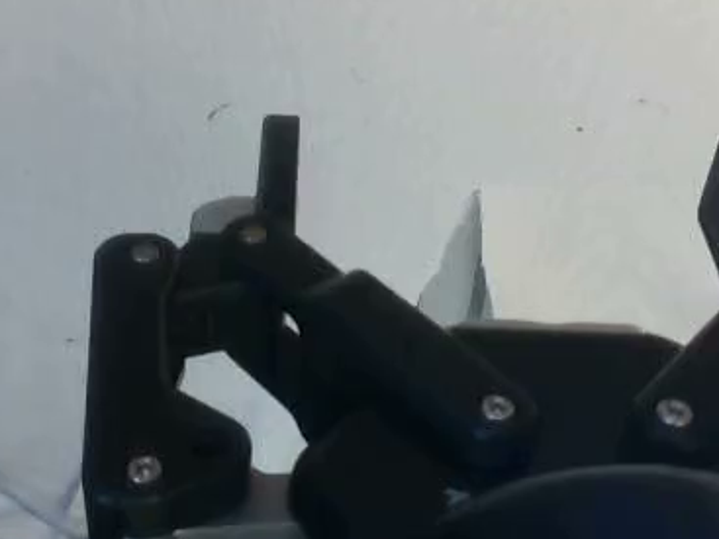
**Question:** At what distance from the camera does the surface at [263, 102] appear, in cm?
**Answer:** approximately 64.8 centimetres

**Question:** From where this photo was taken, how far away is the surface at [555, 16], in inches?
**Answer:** approximately 24.0 inches

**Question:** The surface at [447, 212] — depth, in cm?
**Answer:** approximately 69.8 centimetres

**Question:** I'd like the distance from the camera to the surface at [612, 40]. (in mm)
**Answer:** approximately 617 millimetres

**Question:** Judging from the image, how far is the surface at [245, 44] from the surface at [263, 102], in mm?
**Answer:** approximately 37 millimetres

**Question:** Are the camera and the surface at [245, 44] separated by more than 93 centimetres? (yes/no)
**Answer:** no

